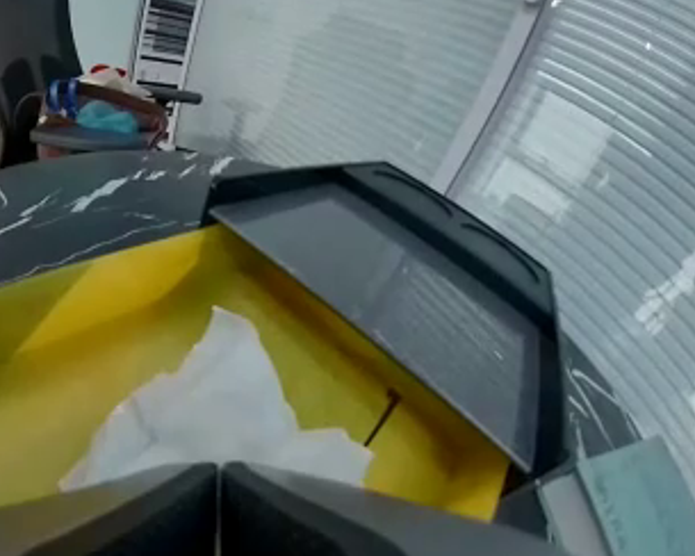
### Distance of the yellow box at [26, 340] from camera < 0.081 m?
no

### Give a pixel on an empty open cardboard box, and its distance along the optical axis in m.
I can't tell, because I don't see any empty open cardboard box.

